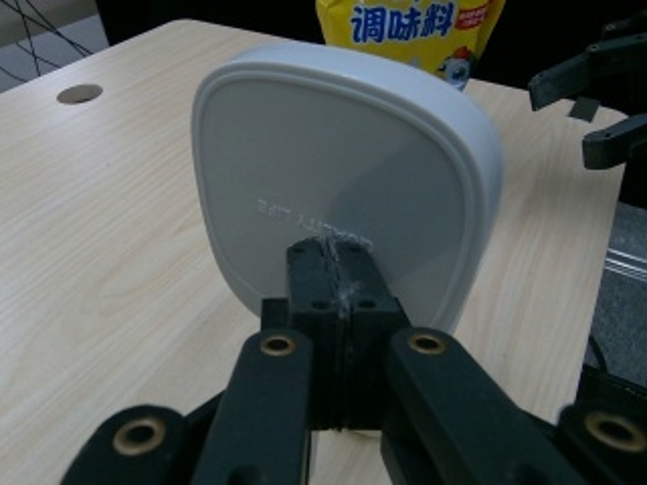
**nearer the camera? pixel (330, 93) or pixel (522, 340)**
Pixel (330, 93)

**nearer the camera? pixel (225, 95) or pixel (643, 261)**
Pixel (225, 95)

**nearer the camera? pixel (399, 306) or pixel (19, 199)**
Pixel (399, 306)

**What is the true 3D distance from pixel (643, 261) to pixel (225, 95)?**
1376mm

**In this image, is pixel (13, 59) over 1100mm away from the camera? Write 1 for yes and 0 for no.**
1

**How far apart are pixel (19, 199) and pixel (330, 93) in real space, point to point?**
347mm

